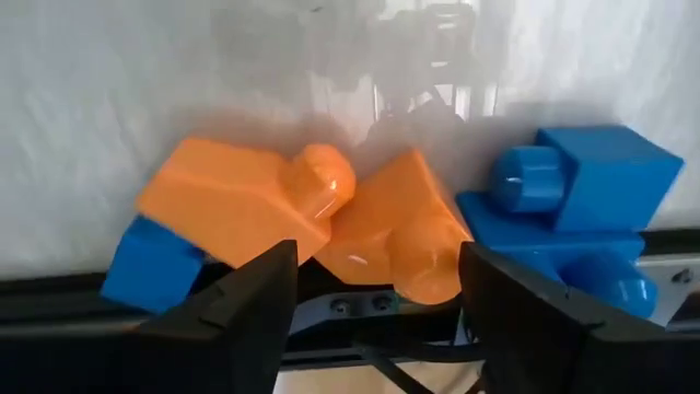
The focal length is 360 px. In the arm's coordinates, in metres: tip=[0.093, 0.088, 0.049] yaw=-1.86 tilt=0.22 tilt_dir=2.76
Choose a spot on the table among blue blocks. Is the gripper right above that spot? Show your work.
Table among blue blocks: pixel (580, 181)
Spot straight below the gripper: (379, 207)
Offset right in the image ≈ 0.071 m
Offset up in the image ≈ 0.011 m
Image right, in the arm's axes = (cos(yaw), sin(yaw)) = (cos(-1.86), sin(-1.86)) = (-0.285, -0.958)
Image up, in the arm's axes = (-sin(yaw), cos(yaw)) = (0.958, -0.285)
Move = offset right * image right + offset up * image up = 0.071 * (-0.285, -0.958) + 0.011 * (0.958, -0.285) = (-0.010, -0.071) m
Target = tip + move = (0.093, 0.088) + (-0.010, -0.071) = (0.083, 0.017) m
Distance to move = sqrt((-0.010)^2 + (-0.071)^2) = 0.072 m
Lined up (within 0.02 m)? 0.072 >= 0.02, so no
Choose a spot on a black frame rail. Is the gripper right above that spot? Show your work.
Black frame rail: pixel (329, 312)
Spot straight below the gripper: (379, 207)
Offset right in the image ≈ -0.020 m
Offset up in the image ≈ -0.065 m
Image right, in the arm's axes = (cos(yaw), sin(yaw)) = (cos(-1.86), sin(-1.86)) = (-0.285, -0.958)
Image up, in the arm's axes = (-sin(yaw), cos(yaw)) = (0.958, -0.285)
Move = offset right * image right + offset up * image up = -0.020 * (-0.285, -0.958) + (-0.065) * (0.958, -0.285) = (-0.057, 0.038) m
Target = tip + move = (0.093, 0.088) + (-0.057, 0.038) = (0.036, 0.126) m
Distance to move = sqrt((-0.057)^2 + 0.038^2) = 0.069 m
Lined up (within 0.02 m)? 0.069 >= 0.02, so no
